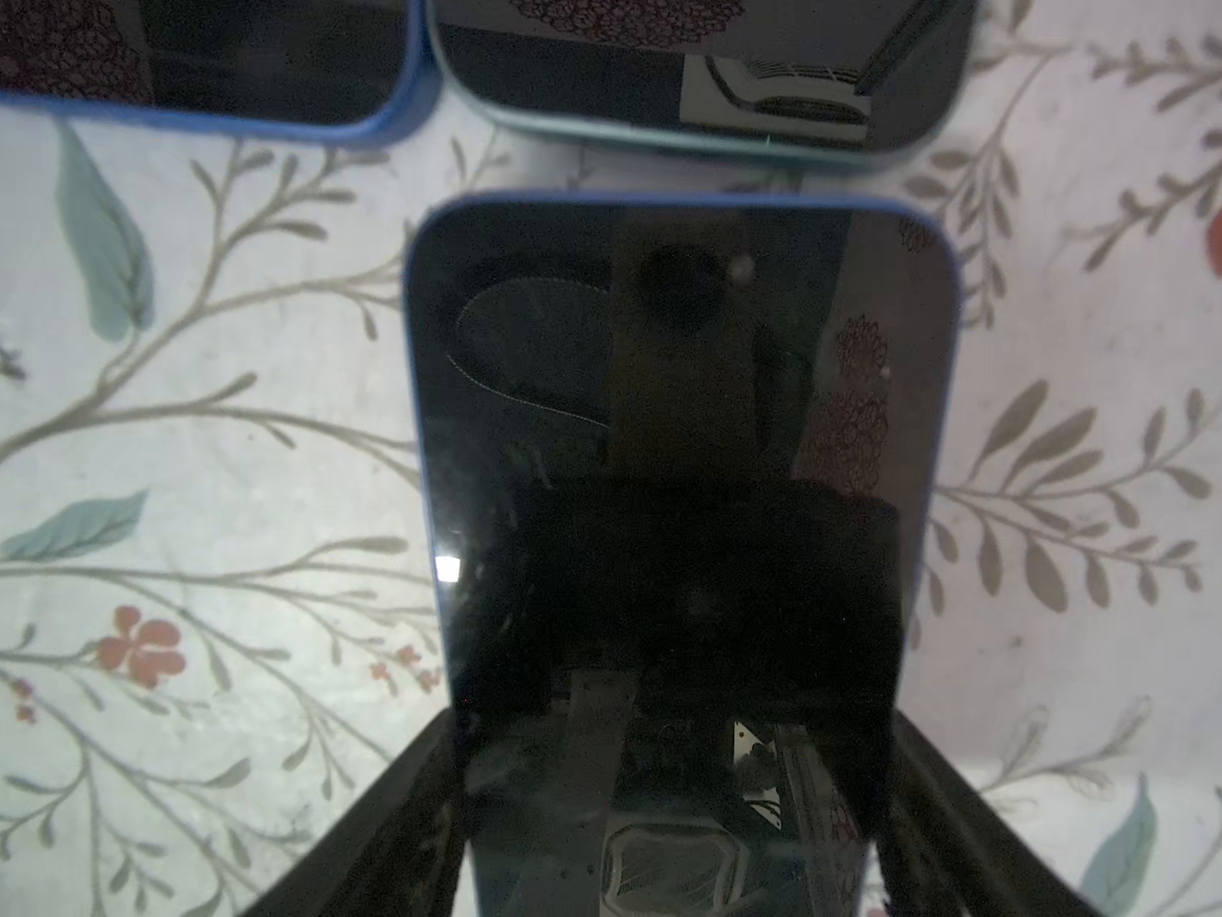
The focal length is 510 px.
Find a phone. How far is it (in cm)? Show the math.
Pixel: (810, 81)
Edge pixels: (452, 82), (961, 82)
Apparent span = 961 - 452 = 509 px
Actual span ≈ 6.7 cm
Distance = focal length × actual span / apparent span = 510 × 6.7 / 509 = 6.7 cm
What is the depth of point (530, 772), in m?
0.085
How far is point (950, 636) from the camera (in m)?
0.093
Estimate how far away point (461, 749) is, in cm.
8.2
